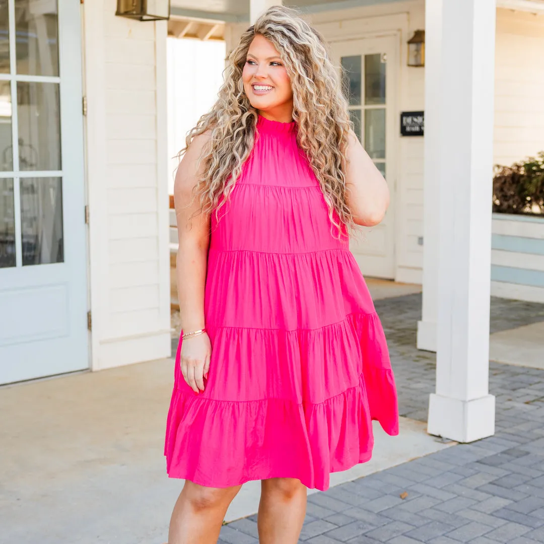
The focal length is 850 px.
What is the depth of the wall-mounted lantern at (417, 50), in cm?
824.2
